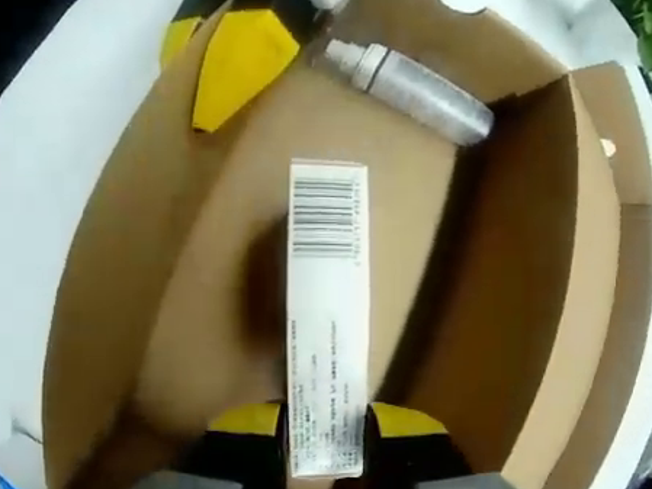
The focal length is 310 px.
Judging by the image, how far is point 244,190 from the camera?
0.513ft

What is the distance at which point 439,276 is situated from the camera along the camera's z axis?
0.562 feet

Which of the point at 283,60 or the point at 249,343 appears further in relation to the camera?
the point at 249,343

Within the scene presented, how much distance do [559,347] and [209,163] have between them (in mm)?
171

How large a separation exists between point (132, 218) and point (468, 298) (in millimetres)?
155

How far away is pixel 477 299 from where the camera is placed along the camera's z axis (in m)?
0.138

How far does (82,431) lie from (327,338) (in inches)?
4.26

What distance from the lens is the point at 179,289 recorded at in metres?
0.142

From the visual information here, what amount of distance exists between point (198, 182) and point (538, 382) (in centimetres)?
16.4

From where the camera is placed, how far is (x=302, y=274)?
3.98 inches

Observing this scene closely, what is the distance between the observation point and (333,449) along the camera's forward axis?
0.090 m

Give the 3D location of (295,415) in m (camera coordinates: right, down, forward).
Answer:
(-0.010, 0.058, 0.091)

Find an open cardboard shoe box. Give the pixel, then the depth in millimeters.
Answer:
(190, 295), 143 millimeters

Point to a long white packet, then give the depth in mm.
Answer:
(330, 306), 101 mm

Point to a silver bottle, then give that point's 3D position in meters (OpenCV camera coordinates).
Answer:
[410, 73], at (0.050, -0.103, 0.157)

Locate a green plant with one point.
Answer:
(648, 18)

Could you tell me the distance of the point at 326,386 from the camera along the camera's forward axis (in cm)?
9.5

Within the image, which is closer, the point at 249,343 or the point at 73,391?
the point at 73,391

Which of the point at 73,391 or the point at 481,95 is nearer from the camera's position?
the point at 73,391

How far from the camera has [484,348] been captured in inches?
4.60

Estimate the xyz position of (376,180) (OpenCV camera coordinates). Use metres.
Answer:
(0.029, -0.037, 0.172)
